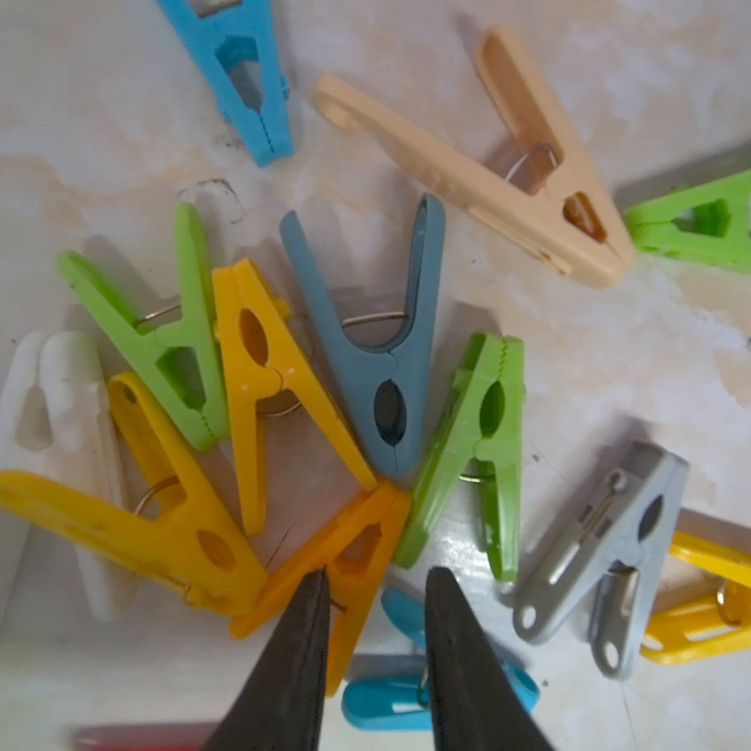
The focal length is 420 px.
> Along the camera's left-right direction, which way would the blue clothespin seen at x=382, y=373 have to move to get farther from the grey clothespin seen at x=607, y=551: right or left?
Left
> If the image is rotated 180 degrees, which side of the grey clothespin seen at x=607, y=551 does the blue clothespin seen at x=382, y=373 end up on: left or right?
Right
